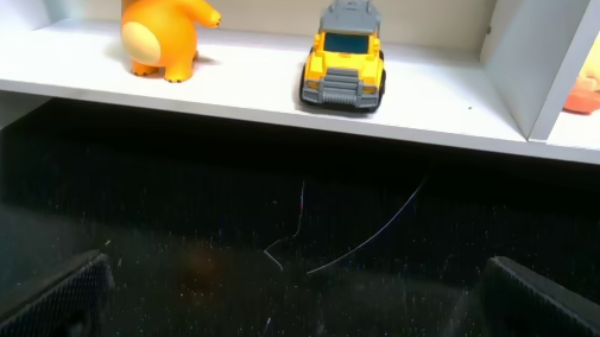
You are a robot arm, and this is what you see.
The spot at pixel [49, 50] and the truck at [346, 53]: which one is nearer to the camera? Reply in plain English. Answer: I'd say the truck at [346, 53].
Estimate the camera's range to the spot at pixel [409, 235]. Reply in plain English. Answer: It's about 328 millimetres away.
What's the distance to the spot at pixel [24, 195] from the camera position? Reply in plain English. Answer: Its depth is about 340 millimetres.
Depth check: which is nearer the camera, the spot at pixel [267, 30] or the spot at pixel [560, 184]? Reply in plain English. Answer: The spot at pixel [560, 184] is the nearer one.
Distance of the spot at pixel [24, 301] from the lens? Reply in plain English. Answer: The spot at pixel [24, 301] sits about 63 millimetres away.
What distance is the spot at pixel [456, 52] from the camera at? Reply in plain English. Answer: 424 millimetres.
